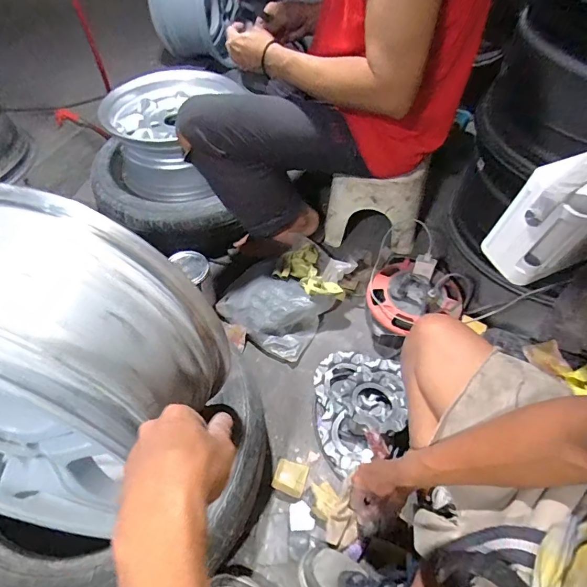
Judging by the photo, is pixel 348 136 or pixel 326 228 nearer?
pixel 348 136

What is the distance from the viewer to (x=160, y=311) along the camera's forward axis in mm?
472

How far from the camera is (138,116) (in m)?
1.002

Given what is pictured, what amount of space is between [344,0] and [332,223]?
48.9 centimetres

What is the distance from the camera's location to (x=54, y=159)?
1408 mm

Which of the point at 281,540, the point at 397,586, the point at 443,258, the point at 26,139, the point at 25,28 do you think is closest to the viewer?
the point at 397,586

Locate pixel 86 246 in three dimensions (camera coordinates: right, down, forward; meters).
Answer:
(-0.226, -0.052, 0.445)

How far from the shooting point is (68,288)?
42.0 centimetres

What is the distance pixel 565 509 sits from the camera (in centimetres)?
41.1

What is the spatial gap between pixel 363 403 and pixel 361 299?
262 mm

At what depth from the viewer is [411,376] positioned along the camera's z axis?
60.9 centimetres

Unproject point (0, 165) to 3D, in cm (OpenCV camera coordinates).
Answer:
(-93.2, -40.6, 129.3)

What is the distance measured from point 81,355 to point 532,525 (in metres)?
0.493

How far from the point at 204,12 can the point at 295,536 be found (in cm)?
157.9

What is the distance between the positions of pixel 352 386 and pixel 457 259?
45.2cm

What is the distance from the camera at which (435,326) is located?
607 mm

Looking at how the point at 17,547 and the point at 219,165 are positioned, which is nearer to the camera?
the point at 17,547

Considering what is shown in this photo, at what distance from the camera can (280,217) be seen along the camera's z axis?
95.2cm

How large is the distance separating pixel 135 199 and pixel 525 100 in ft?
2.846

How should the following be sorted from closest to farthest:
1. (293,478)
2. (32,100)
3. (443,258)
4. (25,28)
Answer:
(293,478), (443,258), (25,28), (32,100)

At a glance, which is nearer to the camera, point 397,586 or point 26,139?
point 397,586

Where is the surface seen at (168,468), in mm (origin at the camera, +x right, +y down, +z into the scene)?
(-77, 108, 251)

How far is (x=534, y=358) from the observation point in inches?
26.39
